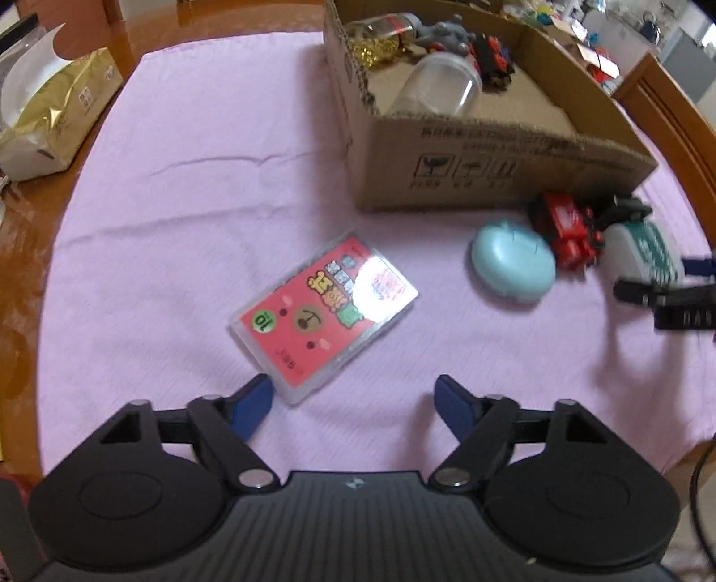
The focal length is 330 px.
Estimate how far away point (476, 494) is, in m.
0.057
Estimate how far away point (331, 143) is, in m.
0.220
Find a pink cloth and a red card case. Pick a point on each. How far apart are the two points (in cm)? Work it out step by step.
Pink cloth: at (202, 179), depth ≈ 19.8 cm
Red card case: at (325, 316), depth ≈ 17.3 cm
Gap in the image plane ≈ 12.5 cm
Depth gap = 19.8 − 17.3 = 2.5 cm
Total distance = √(gap in the image plane² + depth gap²) = √(12.5² + 2.5²) = 12.7 cm
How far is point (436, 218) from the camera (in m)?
0.206
